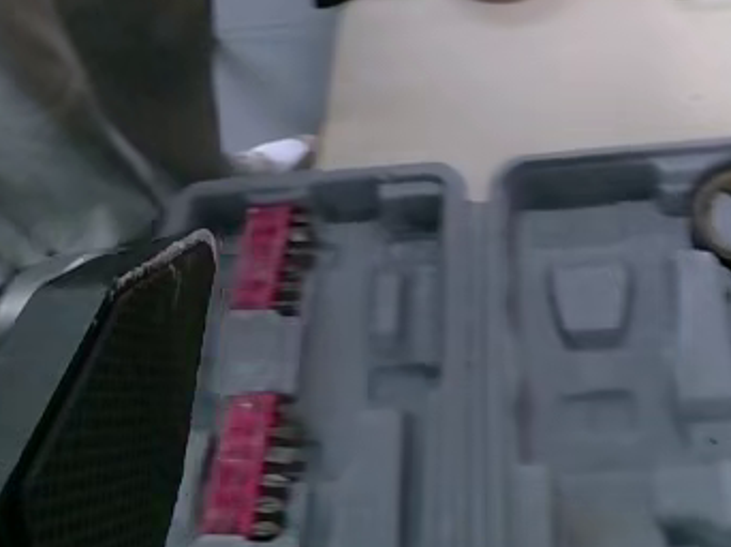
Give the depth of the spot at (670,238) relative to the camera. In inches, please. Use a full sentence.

The estimated depth of the spot at (670,238) from the camera is 11.6 in.

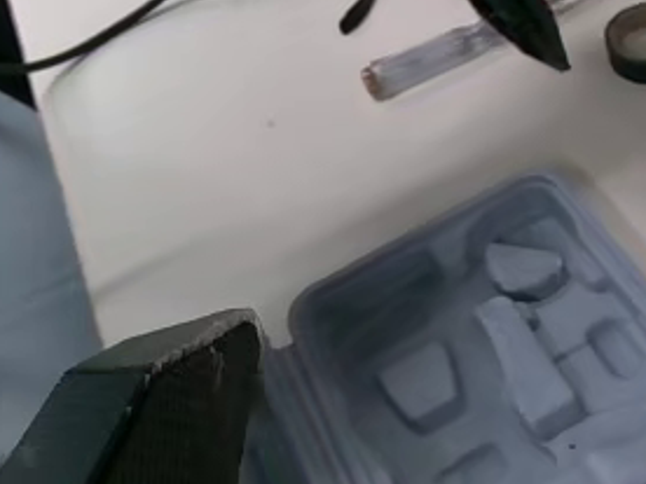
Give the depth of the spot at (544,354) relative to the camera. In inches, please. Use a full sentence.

The estimated depth of the spot at (544,354) from the camera is 12.4 in.

